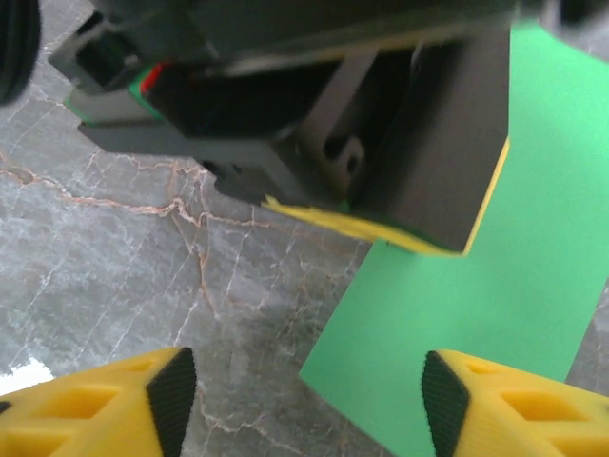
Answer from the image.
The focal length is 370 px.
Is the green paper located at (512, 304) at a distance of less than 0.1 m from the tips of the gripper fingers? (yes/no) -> Yes.
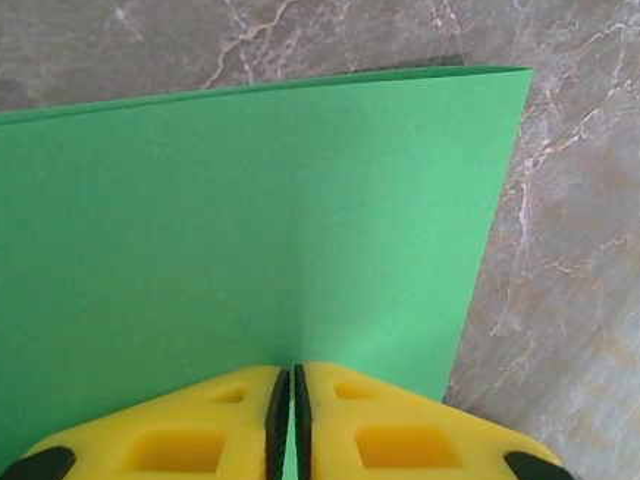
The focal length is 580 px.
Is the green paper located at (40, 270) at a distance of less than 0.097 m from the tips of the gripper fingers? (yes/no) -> Yes.
